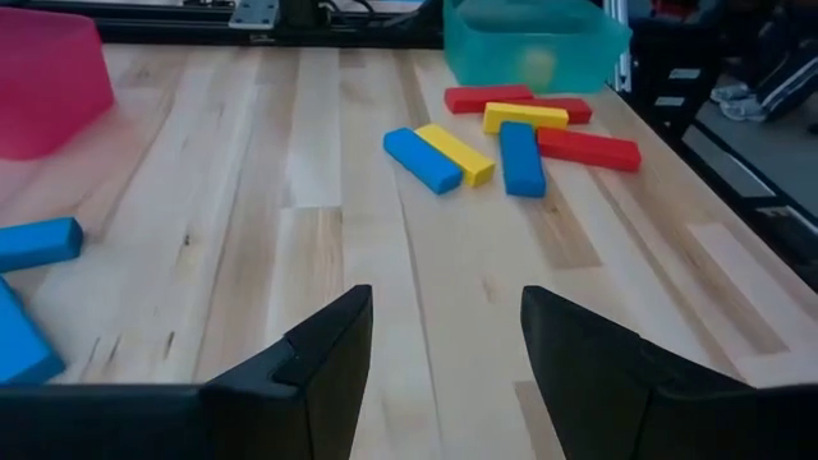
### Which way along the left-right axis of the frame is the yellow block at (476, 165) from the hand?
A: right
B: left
A

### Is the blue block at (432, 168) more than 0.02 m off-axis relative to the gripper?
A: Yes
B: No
B

